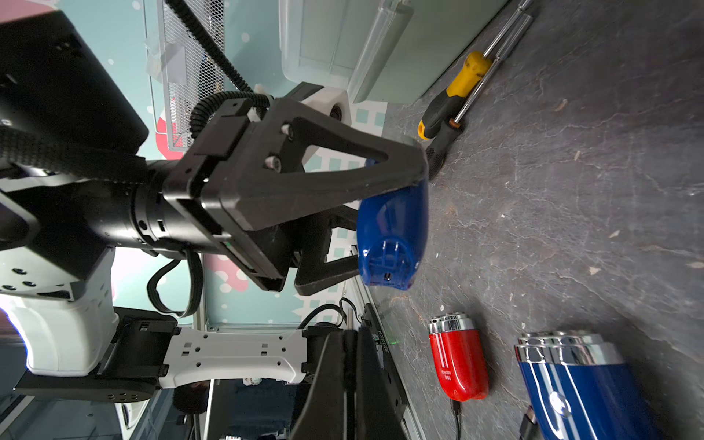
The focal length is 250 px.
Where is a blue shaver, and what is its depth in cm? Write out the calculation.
Location: (392, 217)
Opposite edges: (391, 287), (393, 191)
Size in the image = sqrt((393 - 391)**2 + (287 - 191)**2) = 96 px
Actual size ~ 4.1 cm
Depth = focal length * actual size / size in the image = 250 * 4.1 / 96 = 10.7 cm
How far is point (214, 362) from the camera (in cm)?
34.2
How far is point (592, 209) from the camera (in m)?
0.160
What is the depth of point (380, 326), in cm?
48.4
